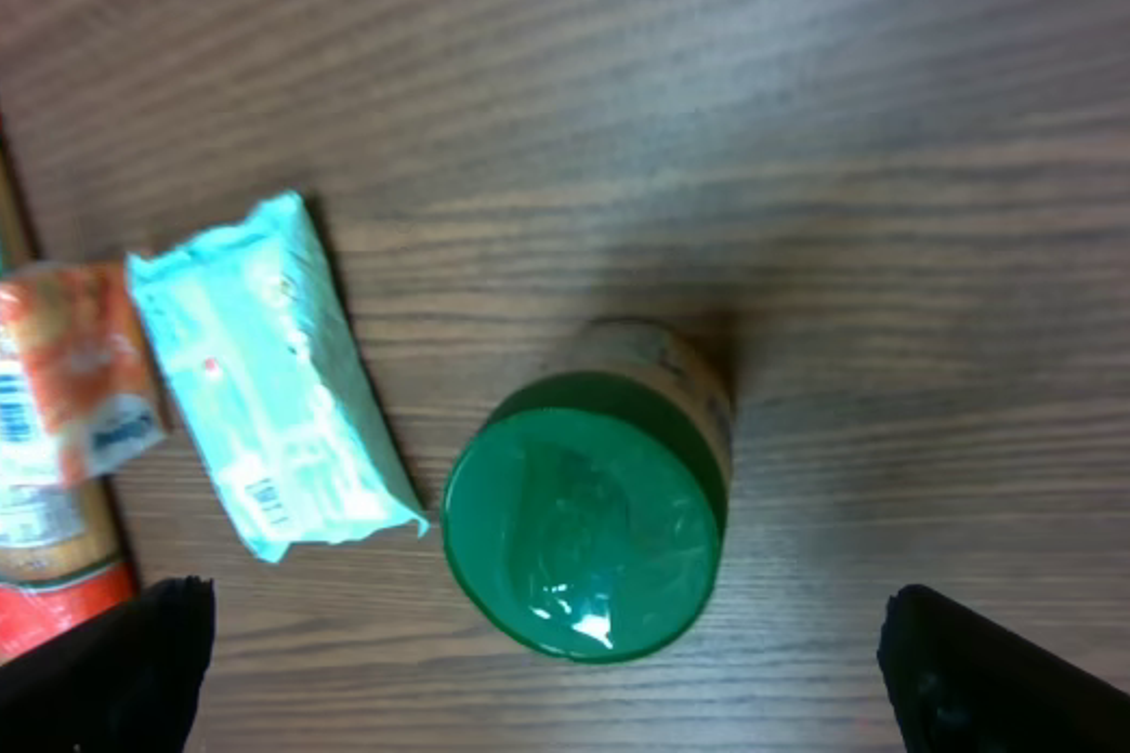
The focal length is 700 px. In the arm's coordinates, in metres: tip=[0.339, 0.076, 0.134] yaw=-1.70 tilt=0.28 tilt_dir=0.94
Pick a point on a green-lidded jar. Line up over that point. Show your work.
Green-lidded jar: pixel (587, 490)
Spot straight below the gripper: (618, 446)
Offset right in the picture ≈ -0.007 m
Offset up in the picture ≈ -0.012 m
Picture right, in the arm's axes = (cos(yaw), sin(yaw)) = (cos(-1.70), sin(-1.70)) = (-0.129, -0.992)
Picture up, in the arm's axes = (-sin(yaw), cos(yaw)) = (0.992, -0.129)
Move = offset right × picture right + offset up × picture up = -0.007 × (-0.129, -0.992) + (-0.012) × (0.992, -0.129) = (-0.011, 0.008) m
Target = tip + move = (0.339, 0.076) + (-0.011, 0.008) = (0.328, 0.084) m
Length of the move = √((-0.011)² + 0.008²) = 0.014 m
Already lined up (within 0.02 m)? 0.014 < 0.02, so yes
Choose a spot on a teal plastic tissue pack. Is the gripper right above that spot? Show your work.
Teal plastic tissue pack: pixel (237, 301)
Spot straight below the gripper: (618, 446)
Offset right in the picture ≈ -0.140 m
Offset up in the picture ≈ 0.011 m
Picture right, in the arm's axes = (cos(yaw), sin(yaw)) = (cos(-1.70), sin(-1.70)) = (-0.129, -0.992)
Picture up, in the arm's axes = (-sin(yaw), cos(yaw)) = (0.992, -0.129)
Move = offset right × picture right + offset up × picture up = -0.140 × (-0.129, -0.992) + 0.011 × (0.992, -0.129) = (0.029, 0.137) m
Target = tip + move = (0.339, 0.076) + (0.029, 0.137) = (0.368, 0.213) m
Length of the move = √(0.029² + 0.137²) = 0.140 m
Lined up (within 0.02 m)? 0.140 ≥ 0.02, so no
